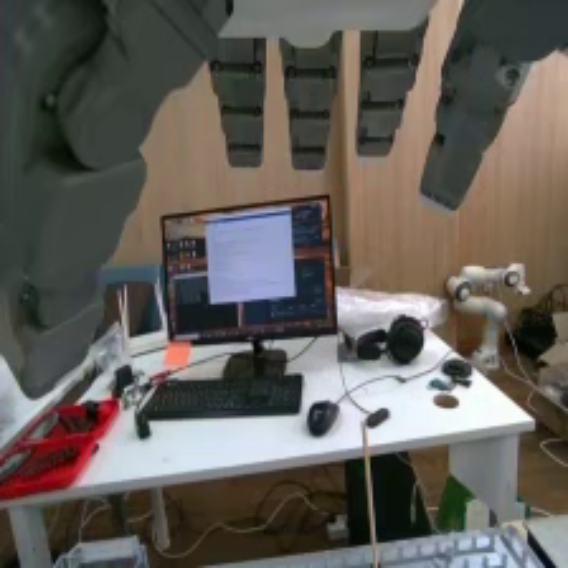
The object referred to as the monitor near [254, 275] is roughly fifty-one centimetres long.
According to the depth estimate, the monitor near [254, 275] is one hundred five centimetres from the camera.
